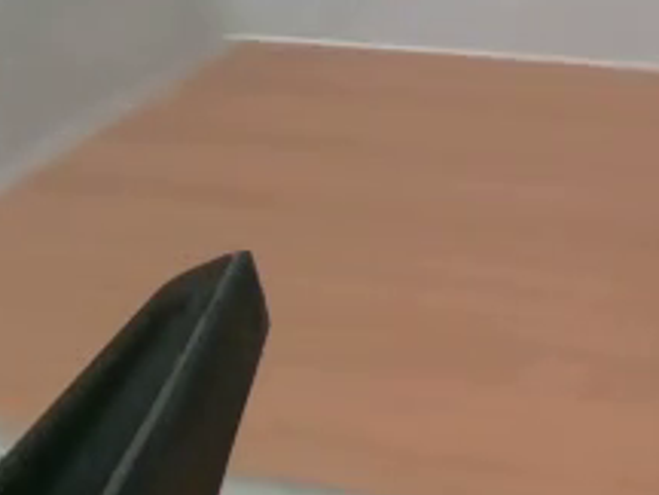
Estimate depth: the spot at (611, 163). Roughly is fine.

about 74cm

Estimate depth: the spot at (346, 22). Roughly is fine.

about 103cm

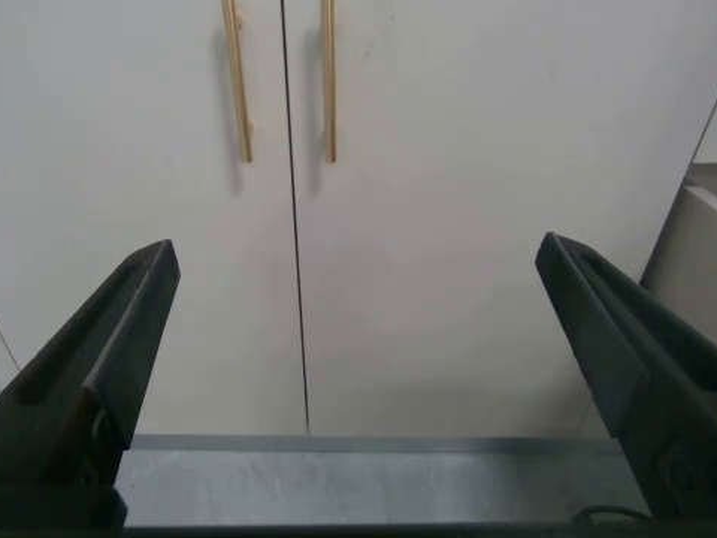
Estimate depth: the white cabinet doors at (303, 195). Roughly is fine.

about 51cm

Estimate depth: the spot at (308, 229). Roughly is fine.

about 54cm

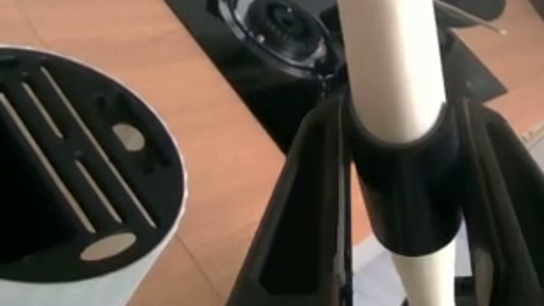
Estimate depth: the spot at (515, 85). Roughly is fine.

about 114cm

Estimate depth: the spot at (211, 178). Roughly is fine.

about 64cm

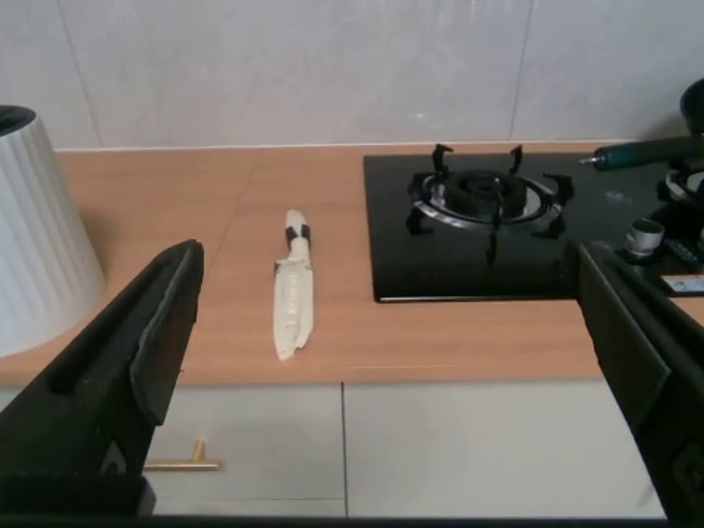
Estimate depth: the spot at (305, 481). Roughly is fine.

about 61cm

Estimate depth: the spot at (305, 233). Roughly is fine.

about 61cm

